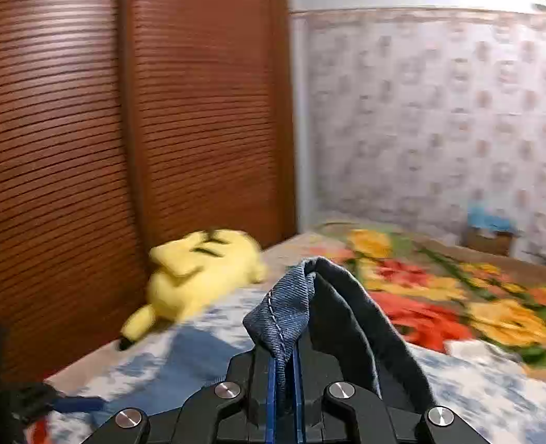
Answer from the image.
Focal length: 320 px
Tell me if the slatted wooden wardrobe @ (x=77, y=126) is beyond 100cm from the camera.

no

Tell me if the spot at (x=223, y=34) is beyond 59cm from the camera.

yes

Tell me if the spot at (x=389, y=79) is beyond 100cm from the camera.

yes

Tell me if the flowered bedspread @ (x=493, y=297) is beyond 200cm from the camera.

no

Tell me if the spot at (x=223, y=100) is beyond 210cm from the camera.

no

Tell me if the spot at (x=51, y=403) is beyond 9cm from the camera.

yes

